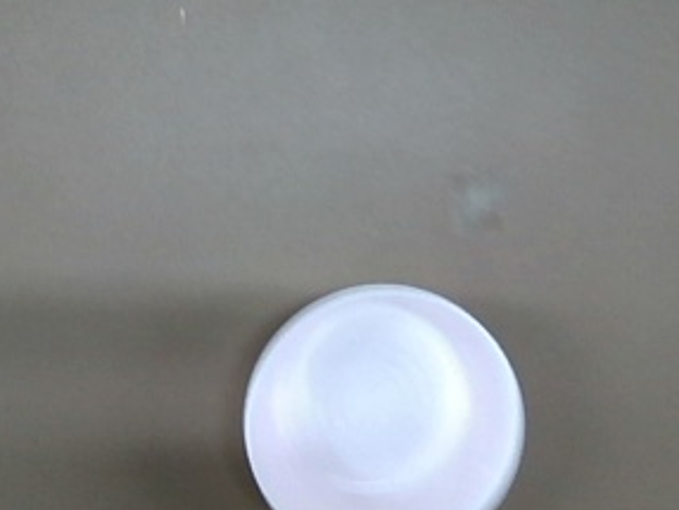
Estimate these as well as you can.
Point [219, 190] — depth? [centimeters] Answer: 41.8
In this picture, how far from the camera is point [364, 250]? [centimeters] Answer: 42.7
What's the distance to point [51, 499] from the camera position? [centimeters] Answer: 42.2
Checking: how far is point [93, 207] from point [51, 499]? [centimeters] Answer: 13.9
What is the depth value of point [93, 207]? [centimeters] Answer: 41.2
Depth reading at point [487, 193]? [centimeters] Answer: 43.1
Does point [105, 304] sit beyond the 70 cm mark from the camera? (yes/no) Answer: No.
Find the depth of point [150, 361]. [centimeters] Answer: 42.1
